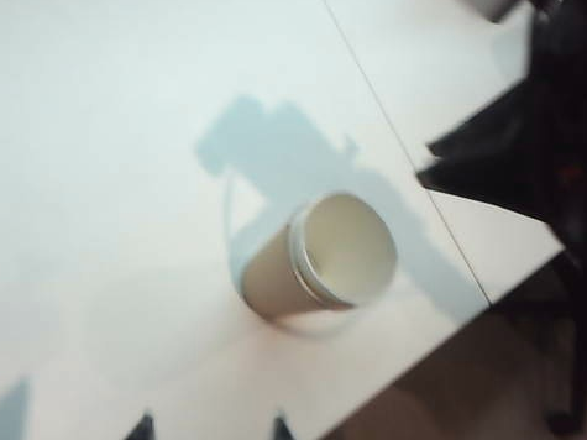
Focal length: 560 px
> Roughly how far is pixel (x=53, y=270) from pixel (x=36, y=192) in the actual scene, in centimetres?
Somewhere around 5.7 centimetres.
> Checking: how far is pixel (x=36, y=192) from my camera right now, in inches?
It's about 15.1 inches away.
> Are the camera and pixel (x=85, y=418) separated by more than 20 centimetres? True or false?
true
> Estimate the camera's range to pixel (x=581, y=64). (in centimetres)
Its depth is about 23.6 centimetres.
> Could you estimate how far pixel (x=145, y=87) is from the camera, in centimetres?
Looks like 45.3 centimetres.
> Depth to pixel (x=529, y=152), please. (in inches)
9.7 inches from the camera.
